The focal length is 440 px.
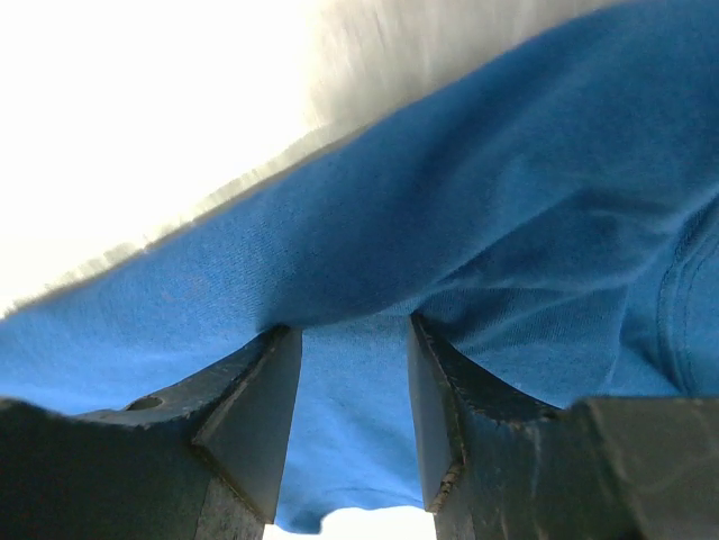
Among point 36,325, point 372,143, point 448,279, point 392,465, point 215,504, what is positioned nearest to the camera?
point 215,504

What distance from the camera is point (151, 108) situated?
0.342 feet

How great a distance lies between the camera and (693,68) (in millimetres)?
86

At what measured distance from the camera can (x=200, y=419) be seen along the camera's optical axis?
0.07 meters

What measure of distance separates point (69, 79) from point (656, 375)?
0.19m

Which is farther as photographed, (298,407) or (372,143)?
(298,407)

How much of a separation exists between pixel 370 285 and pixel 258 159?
4.6 cm

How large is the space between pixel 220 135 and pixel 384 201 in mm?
43

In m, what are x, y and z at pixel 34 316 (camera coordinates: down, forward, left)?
(0.017, 0.155, 0.119)

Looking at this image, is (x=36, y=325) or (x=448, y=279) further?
(x=36, y=325)

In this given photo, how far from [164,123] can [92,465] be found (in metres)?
0.09

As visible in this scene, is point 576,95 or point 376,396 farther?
point 376,396

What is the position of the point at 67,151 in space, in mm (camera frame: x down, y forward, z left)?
(-31, 115, 79)

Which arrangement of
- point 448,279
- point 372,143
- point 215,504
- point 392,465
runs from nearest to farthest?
point 215,504 < point 372,143 < point 448,279 < point 392,465

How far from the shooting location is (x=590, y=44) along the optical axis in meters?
0.09

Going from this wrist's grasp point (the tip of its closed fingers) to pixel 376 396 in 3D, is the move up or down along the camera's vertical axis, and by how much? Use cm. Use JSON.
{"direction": "down", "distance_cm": 3.3}

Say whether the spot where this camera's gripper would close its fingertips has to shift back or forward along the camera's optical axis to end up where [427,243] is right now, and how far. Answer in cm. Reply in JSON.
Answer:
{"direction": "back", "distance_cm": 3.2}

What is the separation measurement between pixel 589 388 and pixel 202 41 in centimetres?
15.2

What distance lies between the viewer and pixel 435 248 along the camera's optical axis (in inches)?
4.62

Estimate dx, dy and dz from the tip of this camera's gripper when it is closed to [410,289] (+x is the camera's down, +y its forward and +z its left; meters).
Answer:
(-0.012, -0.023, -0.017)

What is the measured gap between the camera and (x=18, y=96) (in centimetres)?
10.5

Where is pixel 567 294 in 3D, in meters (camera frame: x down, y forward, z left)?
(0.008, 0.126, -0.057)

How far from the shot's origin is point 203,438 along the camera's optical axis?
6.4 centimetres

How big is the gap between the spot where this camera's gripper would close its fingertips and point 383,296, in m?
0.03

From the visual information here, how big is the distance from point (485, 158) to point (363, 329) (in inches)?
2.83

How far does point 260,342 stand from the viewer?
0.372 ft

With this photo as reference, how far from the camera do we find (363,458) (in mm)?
205
